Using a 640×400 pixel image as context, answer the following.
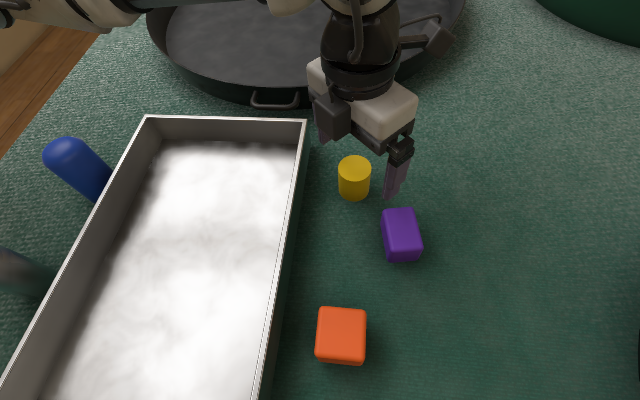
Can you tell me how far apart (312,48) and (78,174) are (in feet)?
1.525

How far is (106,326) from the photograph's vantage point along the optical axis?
382 mm

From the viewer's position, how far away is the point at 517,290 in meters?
0.378

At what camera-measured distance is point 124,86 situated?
63.0 cm

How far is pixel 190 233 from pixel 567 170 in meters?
0.542

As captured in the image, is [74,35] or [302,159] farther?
[74,35]

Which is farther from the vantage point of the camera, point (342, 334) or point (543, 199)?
point (543, 199)

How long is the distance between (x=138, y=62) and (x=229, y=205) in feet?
1.441

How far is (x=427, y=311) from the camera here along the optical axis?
37.2 cm

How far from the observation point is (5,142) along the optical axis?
1641 mm

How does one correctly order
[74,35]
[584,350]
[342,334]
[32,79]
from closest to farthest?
[342,334] → [584,350] → [32,79] → [74,35]

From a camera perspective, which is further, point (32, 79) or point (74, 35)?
point (74, 35)

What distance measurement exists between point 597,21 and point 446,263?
22.92 inches

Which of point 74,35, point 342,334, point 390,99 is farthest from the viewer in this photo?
point 74,35

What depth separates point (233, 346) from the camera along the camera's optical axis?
0.361 m

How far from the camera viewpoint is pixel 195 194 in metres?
0.474

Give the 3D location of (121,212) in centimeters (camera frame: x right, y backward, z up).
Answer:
(-28.2, -45.5, -1.8)

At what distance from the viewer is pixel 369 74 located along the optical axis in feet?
0.846

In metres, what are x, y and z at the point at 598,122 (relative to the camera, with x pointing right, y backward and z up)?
(0.438, -0.503, 0.122)

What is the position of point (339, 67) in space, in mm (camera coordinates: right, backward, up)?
(17, -272, 113)

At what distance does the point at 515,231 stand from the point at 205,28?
0.724m

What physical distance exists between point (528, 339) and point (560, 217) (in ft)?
0.570

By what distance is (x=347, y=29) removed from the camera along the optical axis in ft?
0.764
